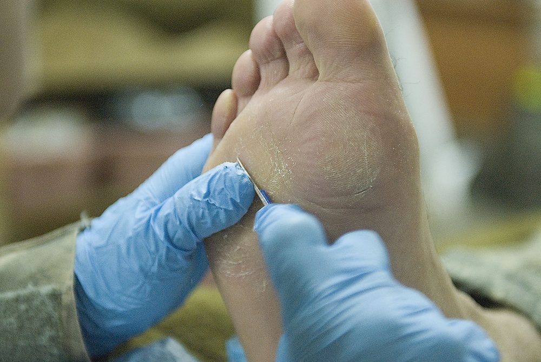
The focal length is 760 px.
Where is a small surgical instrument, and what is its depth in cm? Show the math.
Pixel: (257, 189)
Endpoints: (237, 156), (268, 203)
Span in pixels = sqrt((268 - 237)^2 + (203 - 156)^2) = 56 px
Actual span ≈ 2.6 cm
Distance = focal length * actual span / span in pixels = 760 * 2.6 / 56 = 35.3 cm
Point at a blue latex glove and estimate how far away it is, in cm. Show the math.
Pixel: (153, 246)
Endpoints: (83, 336), (226, 163)
Span in pixels = sqrt((226 - 83)^2 + (336 - 163)^2) = 224 px
Actual span ≈ 10.9 cm
Distance = focal length * actual span / span in pixels = 760 * 10.9 / 224 = 37.0 cm
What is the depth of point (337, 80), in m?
0.334
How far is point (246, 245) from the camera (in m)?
0.347
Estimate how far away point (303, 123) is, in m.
0.340
